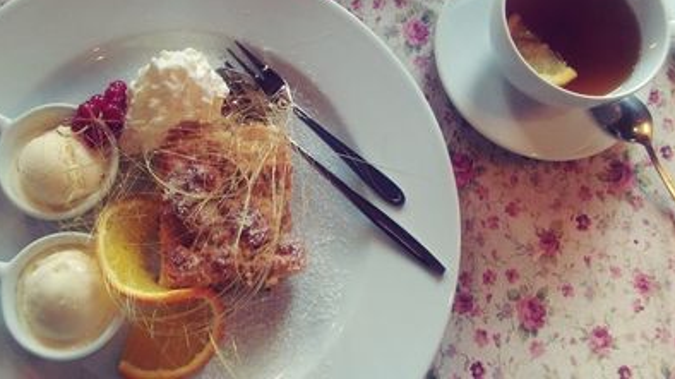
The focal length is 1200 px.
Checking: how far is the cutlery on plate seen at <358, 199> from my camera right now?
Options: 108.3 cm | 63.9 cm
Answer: 63.9 cm
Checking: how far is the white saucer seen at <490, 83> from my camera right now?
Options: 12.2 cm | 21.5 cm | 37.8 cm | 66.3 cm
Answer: 66.3 cm
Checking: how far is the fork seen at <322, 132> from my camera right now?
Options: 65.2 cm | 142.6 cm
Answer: 65.2 cm
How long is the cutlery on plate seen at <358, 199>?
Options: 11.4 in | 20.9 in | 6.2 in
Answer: 6.2 in
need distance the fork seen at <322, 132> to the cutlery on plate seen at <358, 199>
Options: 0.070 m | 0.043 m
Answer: 0.043 m
